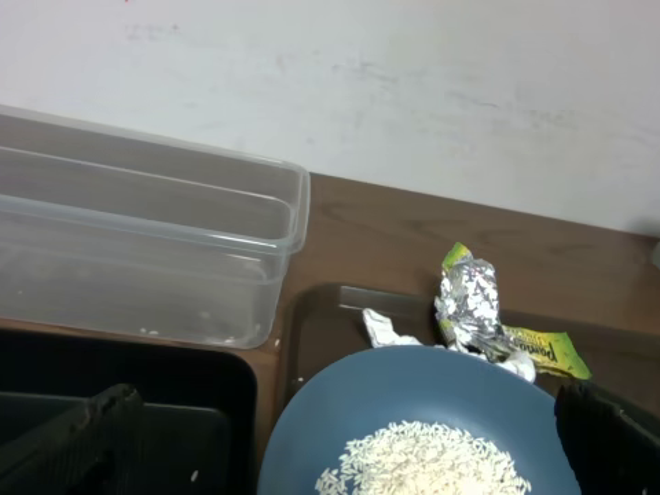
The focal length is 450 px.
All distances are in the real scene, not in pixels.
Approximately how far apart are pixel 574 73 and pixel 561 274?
260mm

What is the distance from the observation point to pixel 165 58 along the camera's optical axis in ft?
1.76

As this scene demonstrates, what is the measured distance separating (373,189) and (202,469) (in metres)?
0.45

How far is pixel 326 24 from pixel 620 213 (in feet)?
1.69

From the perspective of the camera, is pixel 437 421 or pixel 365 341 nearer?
pixel 437 421

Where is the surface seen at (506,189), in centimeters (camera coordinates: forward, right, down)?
(63.6, 25.7, -8.5)

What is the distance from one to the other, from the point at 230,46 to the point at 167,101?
0.11m

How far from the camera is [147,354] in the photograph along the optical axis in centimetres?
25.2

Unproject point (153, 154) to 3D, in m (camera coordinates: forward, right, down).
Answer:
(0.364, -0.141, -0.074)

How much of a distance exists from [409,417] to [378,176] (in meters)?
0.39

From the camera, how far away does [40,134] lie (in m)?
0.35

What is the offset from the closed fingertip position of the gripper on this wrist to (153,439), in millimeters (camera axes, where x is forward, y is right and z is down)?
(157, -102, 73)

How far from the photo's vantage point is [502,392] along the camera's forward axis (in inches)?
11.07

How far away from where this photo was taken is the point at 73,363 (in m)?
0.25

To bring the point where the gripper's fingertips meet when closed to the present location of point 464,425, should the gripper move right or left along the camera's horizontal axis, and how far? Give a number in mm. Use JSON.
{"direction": "right", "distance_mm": 84}

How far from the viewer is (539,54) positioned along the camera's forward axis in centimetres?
54.4

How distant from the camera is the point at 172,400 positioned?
27.1cm

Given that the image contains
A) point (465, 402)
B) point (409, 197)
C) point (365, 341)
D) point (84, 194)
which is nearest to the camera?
point (465, 402)

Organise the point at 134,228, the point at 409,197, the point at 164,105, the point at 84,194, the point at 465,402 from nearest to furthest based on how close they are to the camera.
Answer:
the point at 134,228 < the point at 465,402 < the point at 84,194 < the point at 164,105 < the point at 409,197

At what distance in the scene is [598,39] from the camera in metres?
0.54

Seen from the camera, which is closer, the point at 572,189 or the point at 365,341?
the point at 365,341

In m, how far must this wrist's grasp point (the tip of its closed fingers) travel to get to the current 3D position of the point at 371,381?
0.19

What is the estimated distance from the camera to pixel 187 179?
374mm

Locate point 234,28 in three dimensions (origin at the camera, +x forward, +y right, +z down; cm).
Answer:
(52.3, -11.1, -25.5)

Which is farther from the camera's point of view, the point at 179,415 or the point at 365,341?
the point at 365,341

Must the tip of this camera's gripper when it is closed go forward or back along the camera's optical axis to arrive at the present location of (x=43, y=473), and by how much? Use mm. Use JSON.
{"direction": "back", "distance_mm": 23}

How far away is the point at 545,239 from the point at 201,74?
0.49 meters
